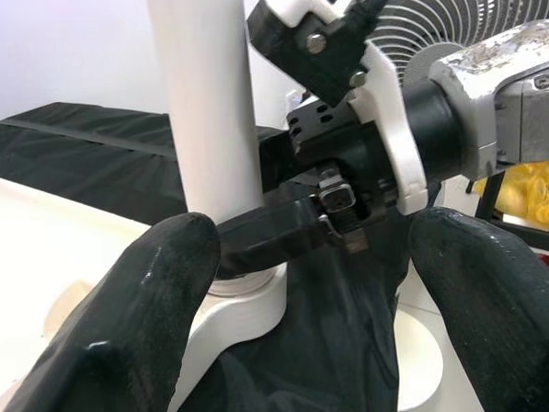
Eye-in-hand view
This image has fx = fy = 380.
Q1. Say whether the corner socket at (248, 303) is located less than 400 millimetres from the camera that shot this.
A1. yes

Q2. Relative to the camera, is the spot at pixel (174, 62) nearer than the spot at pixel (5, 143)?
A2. yes

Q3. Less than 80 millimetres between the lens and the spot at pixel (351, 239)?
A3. no

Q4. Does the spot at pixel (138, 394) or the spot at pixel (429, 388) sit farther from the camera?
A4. That's the spot at pixel (429, 388).

